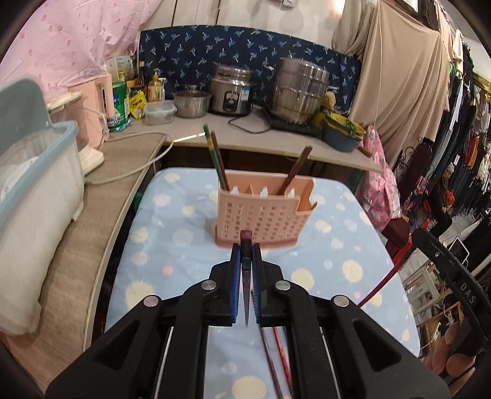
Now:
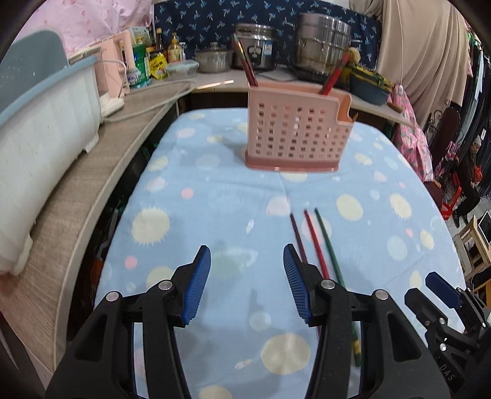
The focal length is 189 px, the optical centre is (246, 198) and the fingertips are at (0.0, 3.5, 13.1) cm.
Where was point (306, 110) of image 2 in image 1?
[269, 208]
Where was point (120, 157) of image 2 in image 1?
[108, 236]
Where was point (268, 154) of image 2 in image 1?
[234, 237]
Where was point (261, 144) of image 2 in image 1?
[229, 231]
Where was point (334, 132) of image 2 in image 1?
[294, 220]
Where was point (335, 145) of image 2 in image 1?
[294, 228]
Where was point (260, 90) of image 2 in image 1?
[229, 194]
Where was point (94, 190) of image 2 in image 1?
[90, 269]
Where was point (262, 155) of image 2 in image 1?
[229, 238]
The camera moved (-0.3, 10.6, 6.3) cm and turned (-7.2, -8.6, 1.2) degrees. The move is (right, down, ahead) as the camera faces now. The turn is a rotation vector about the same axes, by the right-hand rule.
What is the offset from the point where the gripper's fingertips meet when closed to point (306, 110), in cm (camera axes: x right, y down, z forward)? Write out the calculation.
Match in image 1: (269, 208)
Lens distortion: too large to triangulate
Estimated depth ≈ 24.8 cm
Right of the camera ≈ 9.0 cm
Down from the camera ≈ -13.1 cm
From the fingertips = (right, down, depth) - fingertips = (9.0, -13.1, 24.8) - (0.0, 3.5, 13.1) = (9.0, -16.6, 11.7) cm
Between the fingers? no
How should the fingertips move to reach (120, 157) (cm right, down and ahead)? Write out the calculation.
Match in image 1: (108, 236)
Lens distortion: too large to triangulate
Estimated depth ≈ 25.4 cm
Right of the camera ≈ -20.5 cm
Down from the camera ≈ -6.8 cm
From the fingertips = (right, down, depth) - fingertips = (-20.5, -6.8, 25.4) - (0.0, 3.5, 13.1) = (-20.5, -10.3, 12.3) cm
Between the fingers? no
